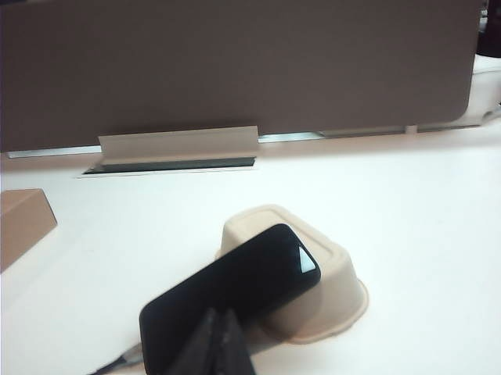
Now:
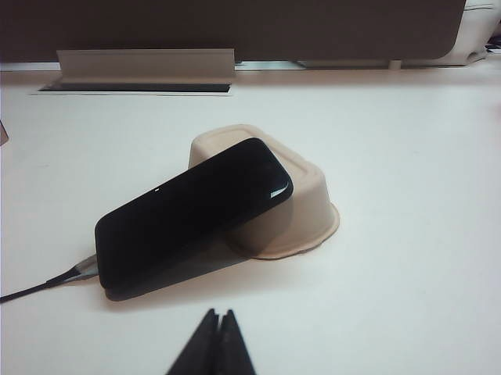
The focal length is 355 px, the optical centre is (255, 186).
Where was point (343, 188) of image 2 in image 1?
[370, 263]
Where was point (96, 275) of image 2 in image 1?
[141, 363]
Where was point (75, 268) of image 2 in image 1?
[122, 357]
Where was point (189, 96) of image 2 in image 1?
[218, 172]
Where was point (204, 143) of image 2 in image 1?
[236, 225]
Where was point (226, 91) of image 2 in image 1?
[251, 164]
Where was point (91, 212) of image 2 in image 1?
[134, 297]
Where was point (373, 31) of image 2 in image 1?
[386, 101]
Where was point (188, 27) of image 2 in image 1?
[215, 110]
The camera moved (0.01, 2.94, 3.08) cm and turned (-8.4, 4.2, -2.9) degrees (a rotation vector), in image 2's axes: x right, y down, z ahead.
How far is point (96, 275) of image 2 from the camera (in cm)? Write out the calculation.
In image 1: (141, 363)
Lens distortion: small
With the camera's turn undone = (141, 363) rotated by (8.4, -4.2, 2.9) degrees = (112, 299)
Disparity in y = 299 - 275 = 24 px
Pixels from centre = 299 - 186 = 113 px
Depth = (focal length * move down - pixels from centre * move ahead) / disparity = (355 * 2.94 - 113 * 3.08) / 24 = (1043.7 - 348.04) / 24 = 695.66 / 24 = 29.0 cm
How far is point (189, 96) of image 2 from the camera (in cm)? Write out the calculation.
In image 1: (218, 172)
Lens distortion: small
With the camera's turn undone = (218, 172) rotated by (8.4, -4.2, 2.9) degrees = (193, 116)
Disparity in y = 116 - 96 = 20 px
Pixels from centre = 116 - 186 = -70 px
Depth = (focal length * move down - pixels from centre * move ahead) / disparity = (355 * 2.94 - (-70) * 3.08) / 20 = (1043.7 - (-215.6)) / 20 = 1259.3 / 20 = 63.0 cm
